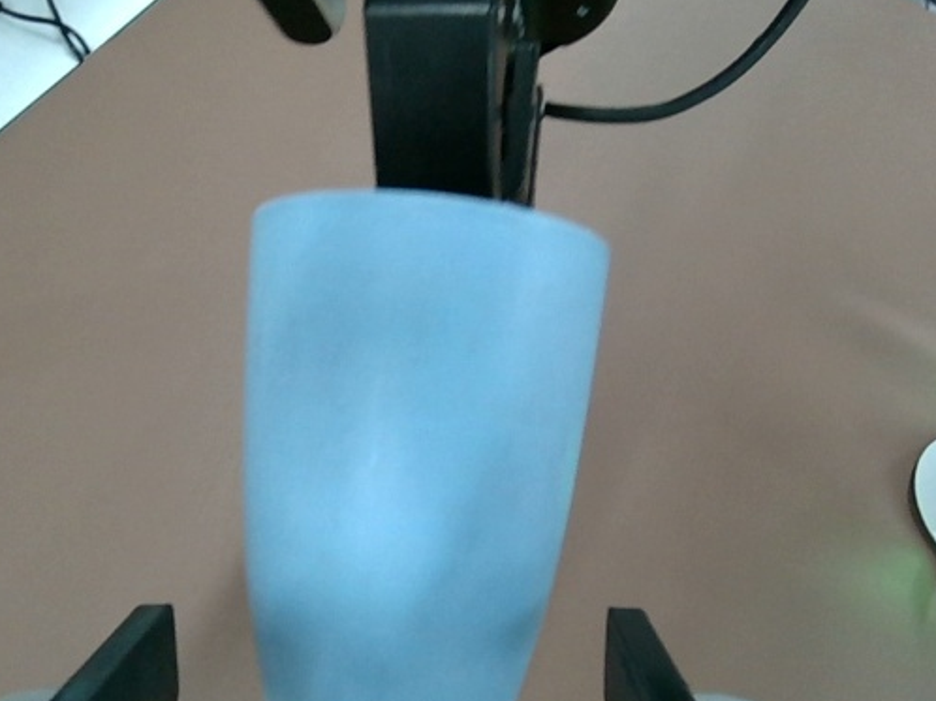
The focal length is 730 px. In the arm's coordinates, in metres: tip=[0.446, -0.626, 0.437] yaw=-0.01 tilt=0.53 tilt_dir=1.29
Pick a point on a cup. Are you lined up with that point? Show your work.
Cup: pixel (412, 517)
Going straight down, the gripper lands at: (390, 652)
Error right in the image ≈ 0.003 m
Error up in the image ≈ 0.028 m
Image right, in the arm's axes = (cos(yaw), sin(yaw)) = (cos(-0.01), sin(-0.01)) = (1.000, -0.010)
Image up, in the arm's axes = (-sin(yaw), cos(yaw)) = (0.010, 1.000)
Move = error right × image right + error up × image up = 0.003 × (1.000, -0.010) + 0.028 × (0.010, 1.000) = (0.003, 0.028) m
Target = tip + move = (0.446, -0.626) + (0.003, 0.028) = (0.449, -0.598) m
Length of the move = √(0.003² + 0.028²) = 0.028 m
Lined up (within 0.02 m)? 0.028 ≥ 0.02, so no
